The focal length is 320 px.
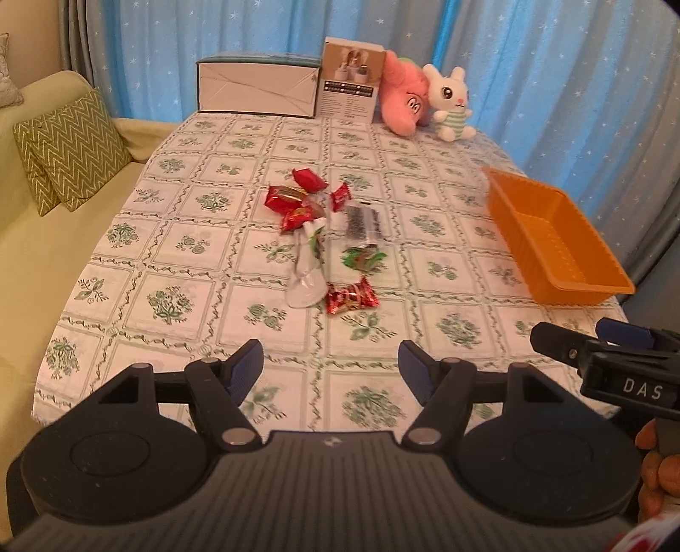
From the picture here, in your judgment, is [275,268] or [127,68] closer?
[275,268]

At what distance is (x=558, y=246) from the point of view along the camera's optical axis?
47.0cm

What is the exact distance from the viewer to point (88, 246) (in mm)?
756

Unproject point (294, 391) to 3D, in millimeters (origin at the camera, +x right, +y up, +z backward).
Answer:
(-31, -105, -256)

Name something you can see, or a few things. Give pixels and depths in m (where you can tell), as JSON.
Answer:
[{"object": "long clear-and-green wrapper", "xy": [308, 268]}, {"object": "orange rectangular plastic tray", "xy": [553, 238], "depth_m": 0.488}, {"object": "pink plush toy", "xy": [404, 100], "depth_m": 0.645}, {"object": "white plush bunny", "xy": [451, 104], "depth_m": 0.626}, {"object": "green-and-white floral tablecloth", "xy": [204, 272], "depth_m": 0.329}, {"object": "long white cardboard box", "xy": [257, 89], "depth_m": 0.605}]

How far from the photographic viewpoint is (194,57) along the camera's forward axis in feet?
2.917

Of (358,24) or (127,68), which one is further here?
(127,68)

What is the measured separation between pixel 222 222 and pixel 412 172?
34.5 centimetres

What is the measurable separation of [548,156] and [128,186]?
4.891 feet

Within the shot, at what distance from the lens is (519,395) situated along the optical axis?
6.9cm

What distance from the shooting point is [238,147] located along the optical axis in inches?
20.48

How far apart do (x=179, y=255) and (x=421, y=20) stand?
0.838 m

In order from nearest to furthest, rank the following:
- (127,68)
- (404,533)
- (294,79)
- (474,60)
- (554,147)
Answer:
(404,533) → (294,79) → (474,60) → (554,147) → (127,68)

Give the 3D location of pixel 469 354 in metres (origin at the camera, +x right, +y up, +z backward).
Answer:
(0.144, -0.090, -0.302)

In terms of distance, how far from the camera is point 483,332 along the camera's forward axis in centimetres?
32.4

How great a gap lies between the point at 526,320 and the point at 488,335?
73mm

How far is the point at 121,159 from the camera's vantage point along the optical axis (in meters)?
1.015

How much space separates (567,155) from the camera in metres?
0.803
